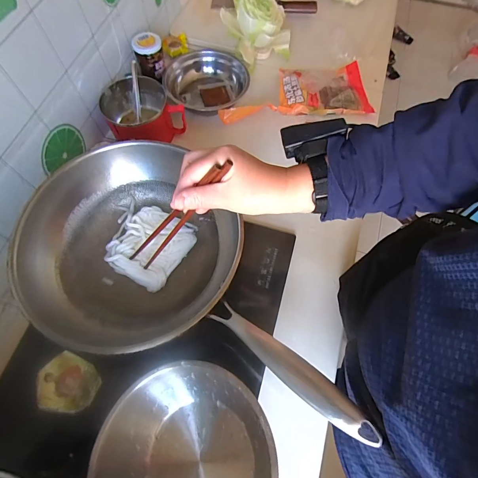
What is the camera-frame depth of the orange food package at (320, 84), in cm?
73.9
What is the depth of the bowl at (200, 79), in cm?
74.0
